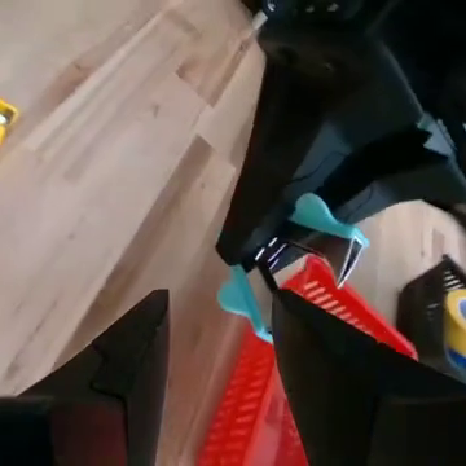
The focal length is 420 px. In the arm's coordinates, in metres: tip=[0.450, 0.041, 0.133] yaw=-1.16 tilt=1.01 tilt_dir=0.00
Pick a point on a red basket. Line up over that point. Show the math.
Red basket: pixel (251, 439)
Spot straight below the gripper: (59, 387)
Offset right in the picture ≈ 0.079 m
Offset up in the picture ≈ -0.024 m
Picture right, in the arm's axes = (cos(yaw), sin(yaw)) = (cos(-1.16), sin(-1.16)) = (0.399, -0.917)
Picture up, in the arm's axes = (-sin(yaw), cos(yaw)) = (0.917, 0.399)
Move = offset right × picture right + offset up × picture up = 0.079 × (0.399, -0.917) + (-0.024) × (0.917, 0.399) = (0.010, -0.082) m
Target = tip + move = (0.450, 0.041) + (0.010, -0.082) = (0.460, -0.041) m
Distance to move = √(0.010² + (-0.082)²) = 0.083 m
Already lined up (within 0.02 m)? 0.083 ≥ 0.02, so no
